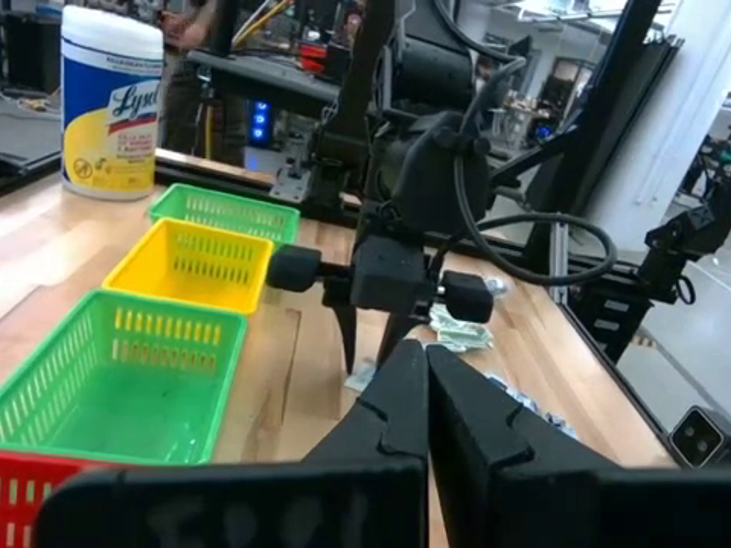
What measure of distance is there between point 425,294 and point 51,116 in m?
4.486

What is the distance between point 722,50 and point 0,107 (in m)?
5.245

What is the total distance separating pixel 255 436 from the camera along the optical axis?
394mm

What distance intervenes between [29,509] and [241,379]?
20.3cm

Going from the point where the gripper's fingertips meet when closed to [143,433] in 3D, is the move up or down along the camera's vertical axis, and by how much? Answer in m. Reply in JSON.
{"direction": "down", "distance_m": 0.096}

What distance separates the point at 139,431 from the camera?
364 mm

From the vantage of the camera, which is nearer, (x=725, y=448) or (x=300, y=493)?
(x=300, y=493)

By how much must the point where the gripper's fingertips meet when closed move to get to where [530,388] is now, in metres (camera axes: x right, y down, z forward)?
(0.169, 0.107, 0.428)

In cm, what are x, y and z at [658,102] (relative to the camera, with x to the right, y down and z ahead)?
(218.1, -127.5, 355.9)

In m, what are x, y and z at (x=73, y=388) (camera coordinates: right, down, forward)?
(-0.217, 0.086, 0.373)

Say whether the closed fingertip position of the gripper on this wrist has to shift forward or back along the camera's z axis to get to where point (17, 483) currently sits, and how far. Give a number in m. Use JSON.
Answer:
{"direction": "forward", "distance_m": 0.142}

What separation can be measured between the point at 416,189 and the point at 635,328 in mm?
785

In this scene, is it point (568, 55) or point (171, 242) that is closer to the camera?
point (171, 242)

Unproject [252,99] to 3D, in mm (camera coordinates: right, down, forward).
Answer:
(-267, -412, 1177)

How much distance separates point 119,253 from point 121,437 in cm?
28.7

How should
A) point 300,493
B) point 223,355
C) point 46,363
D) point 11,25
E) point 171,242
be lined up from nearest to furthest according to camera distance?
point 300,493, point 46,363, point 223,355, point 171,242, point 11,25

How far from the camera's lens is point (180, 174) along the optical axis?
818 mm

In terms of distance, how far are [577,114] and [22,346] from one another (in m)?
0.782

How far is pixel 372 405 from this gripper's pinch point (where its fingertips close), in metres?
0.037

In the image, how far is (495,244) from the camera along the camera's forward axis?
0.887 metres

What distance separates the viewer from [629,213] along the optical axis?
148.00 inches

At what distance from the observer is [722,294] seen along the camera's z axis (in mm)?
3818

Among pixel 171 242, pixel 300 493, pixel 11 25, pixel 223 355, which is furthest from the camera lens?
pixel 11 25

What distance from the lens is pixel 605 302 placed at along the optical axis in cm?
88.3

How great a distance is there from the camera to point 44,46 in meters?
3.643

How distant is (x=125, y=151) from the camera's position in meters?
0.672
